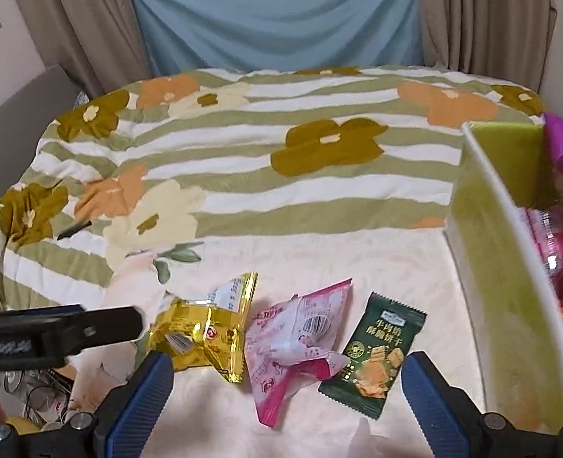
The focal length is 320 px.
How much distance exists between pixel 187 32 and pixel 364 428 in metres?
1.544

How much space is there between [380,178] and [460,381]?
1.515ft

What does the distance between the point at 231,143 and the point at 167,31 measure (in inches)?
35.40

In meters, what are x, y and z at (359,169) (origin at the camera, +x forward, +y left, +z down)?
(0.624, -0.159, -0.125)

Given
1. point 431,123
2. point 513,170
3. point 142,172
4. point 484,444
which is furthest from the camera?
point 142,172

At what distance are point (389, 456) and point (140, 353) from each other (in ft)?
0.778

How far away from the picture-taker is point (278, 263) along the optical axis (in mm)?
308

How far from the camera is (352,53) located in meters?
1.222

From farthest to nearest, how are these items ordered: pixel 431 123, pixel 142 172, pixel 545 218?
1. pixel 142 172
2. pixel 431 123
3. pixel 545 218

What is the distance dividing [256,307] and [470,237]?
0.194m

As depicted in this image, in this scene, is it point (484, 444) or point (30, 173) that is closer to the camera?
point (484, 444)

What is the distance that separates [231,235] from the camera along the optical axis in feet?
1.957

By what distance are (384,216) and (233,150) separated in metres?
0.429

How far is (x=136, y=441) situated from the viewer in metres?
0.068

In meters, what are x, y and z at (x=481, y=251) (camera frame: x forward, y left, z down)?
(0.196, -0.146, 0.012)

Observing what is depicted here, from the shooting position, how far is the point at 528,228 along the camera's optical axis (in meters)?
0.189

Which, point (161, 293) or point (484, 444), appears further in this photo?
point (161, 293)

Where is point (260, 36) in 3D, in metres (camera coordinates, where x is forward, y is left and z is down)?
(1.213, 0.093, -0.867)

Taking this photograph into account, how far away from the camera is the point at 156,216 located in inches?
27.18

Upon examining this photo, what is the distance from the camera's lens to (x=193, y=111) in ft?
2.992

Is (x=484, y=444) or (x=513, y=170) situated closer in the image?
(x=484, y=444)

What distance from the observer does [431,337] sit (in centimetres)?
22.5

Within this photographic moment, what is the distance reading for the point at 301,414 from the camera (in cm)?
20.5
